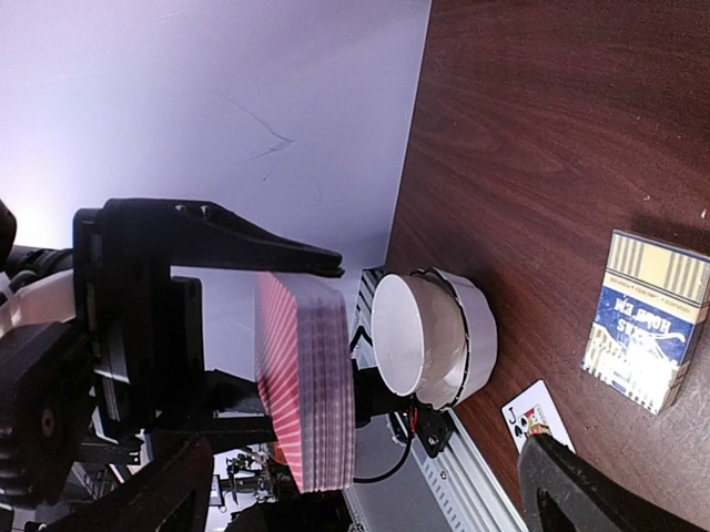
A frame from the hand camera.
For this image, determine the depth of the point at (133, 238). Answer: 11.7 cm
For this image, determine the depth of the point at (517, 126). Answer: 28.0 cm
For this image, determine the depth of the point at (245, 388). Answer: 17.2 cm
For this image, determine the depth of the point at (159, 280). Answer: 14.1 cm
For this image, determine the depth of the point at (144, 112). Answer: 40.2 cm
